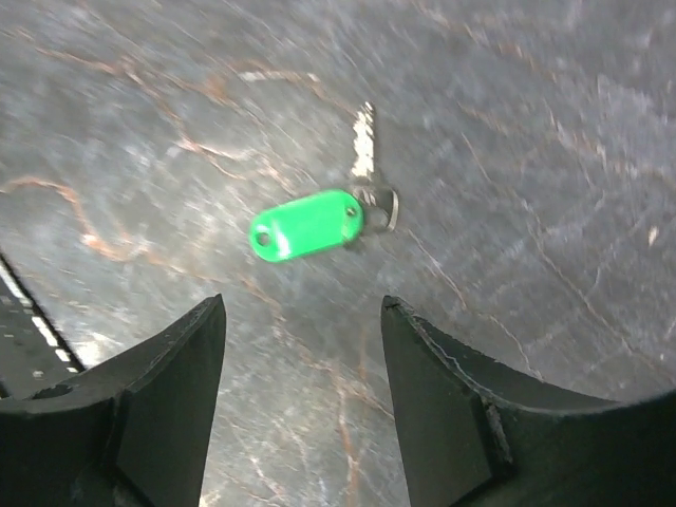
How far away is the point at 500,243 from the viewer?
181 mm

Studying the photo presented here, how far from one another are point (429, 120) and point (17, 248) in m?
0.20

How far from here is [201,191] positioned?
0.649 ft

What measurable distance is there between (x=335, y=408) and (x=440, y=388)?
0.12m

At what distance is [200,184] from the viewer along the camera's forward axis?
0.20 meters

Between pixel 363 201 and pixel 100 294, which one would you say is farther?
pixel 100 294

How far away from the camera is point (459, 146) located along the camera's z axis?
0.594 feet

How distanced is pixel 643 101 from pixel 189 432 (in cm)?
18.6

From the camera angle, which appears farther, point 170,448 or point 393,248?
point 393,248

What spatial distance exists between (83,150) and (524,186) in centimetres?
19.3

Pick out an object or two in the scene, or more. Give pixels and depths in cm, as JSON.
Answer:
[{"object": "bright green tag", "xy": [305, 224], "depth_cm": 18.7}]

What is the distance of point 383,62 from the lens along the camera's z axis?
7.23 inches

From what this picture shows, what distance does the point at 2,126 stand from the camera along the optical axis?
8.34 inches

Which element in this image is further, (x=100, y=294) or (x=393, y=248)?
(x=100, y=294)

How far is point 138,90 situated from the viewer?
20.0cm

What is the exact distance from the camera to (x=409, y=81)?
183 mm

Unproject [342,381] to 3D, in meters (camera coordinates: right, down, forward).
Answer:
(0.002, 0.054, 0.193)

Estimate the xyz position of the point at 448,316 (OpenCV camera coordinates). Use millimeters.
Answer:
(44, 25, 185)
